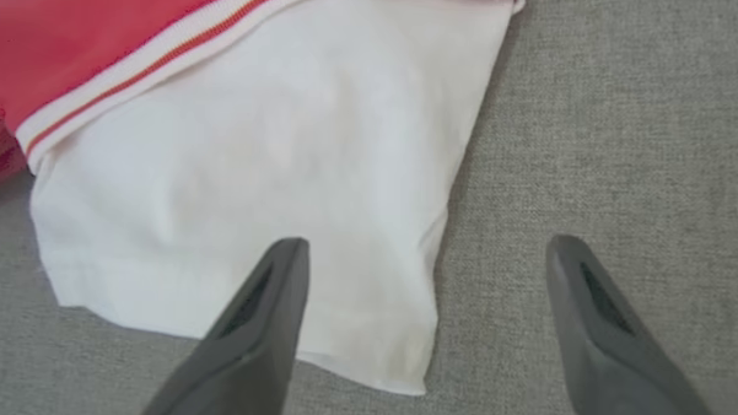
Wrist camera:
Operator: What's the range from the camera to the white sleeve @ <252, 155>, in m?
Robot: 0.159
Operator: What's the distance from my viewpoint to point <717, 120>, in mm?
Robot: 136
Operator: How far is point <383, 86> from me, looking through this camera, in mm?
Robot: 152
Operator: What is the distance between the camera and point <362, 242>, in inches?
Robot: 6.0
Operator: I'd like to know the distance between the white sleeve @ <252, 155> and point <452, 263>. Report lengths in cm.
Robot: 5.9
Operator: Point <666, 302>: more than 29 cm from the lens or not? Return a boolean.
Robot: false
